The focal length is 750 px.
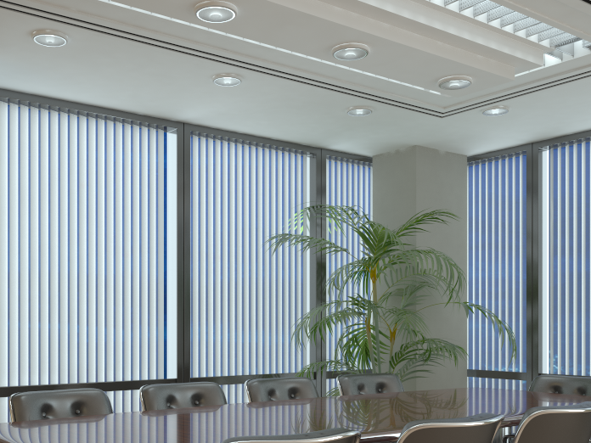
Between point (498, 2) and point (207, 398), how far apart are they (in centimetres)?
298

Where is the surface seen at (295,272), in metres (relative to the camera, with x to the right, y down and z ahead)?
(0.00, 0.52, 7.58)

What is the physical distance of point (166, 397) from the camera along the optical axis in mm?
4768

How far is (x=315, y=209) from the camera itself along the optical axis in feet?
25.1

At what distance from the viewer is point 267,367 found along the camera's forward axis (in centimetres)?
718

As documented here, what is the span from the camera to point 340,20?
13.8 feet

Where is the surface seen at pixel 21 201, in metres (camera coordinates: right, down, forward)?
(-2.14, -0.16, 5.81)

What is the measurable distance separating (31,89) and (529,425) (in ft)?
14.1

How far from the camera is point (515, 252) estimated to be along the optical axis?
309 inches

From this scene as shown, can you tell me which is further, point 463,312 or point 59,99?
point 463,312

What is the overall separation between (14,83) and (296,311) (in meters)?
3.42

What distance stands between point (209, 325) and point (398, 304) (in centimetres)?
204

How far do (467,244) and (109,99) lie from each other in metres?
4.19

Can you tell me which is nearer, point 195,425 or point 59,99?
point 195,425

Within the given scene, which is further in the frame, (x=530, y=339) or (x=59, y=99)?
(x=530, y=339)

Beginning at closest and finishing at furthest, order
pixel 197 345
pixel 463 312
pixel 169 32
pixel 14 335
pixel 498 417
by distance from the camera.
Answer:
pixel 498 417 → pixel 169 32 → pixel 14 335 → pixel 197 345 → pixel 463 312

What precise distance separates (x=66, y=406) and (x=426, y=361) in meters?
3.55

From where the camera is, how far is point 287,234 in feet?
22.6

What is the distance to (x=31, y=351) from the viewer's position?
5.70 metres

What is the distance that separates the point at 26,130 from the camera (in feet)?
19.5

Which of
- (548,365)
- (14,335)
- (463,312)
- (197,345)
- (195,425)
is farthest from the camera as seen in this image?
(463,312)

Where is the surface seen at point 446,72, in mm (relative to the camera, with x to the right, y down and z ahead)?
(951, -930, 5010)

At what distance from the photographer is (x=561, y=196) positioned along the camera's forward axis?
7.54 meters
